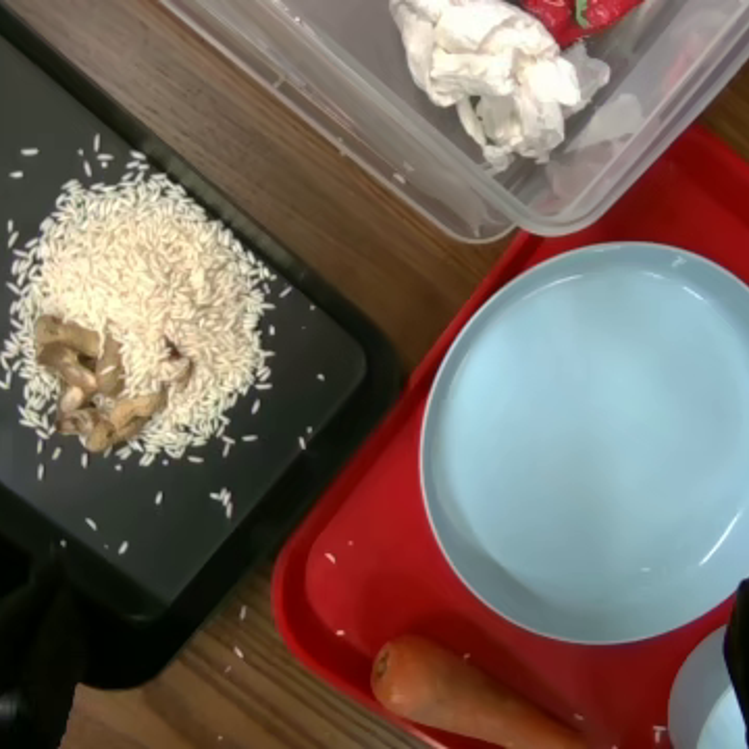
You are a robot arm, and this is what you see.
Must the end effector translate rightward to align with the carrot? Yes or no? Yes.
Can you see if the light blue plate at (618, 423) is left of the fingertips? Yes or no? No.
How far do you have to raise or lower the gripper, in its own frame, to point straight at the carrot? 18.0cm down.
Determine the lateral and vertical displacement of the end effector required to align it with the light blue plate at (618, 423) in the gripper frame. 10.3cm right; 9.0cm down.
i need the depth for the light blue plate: 32.3cm.
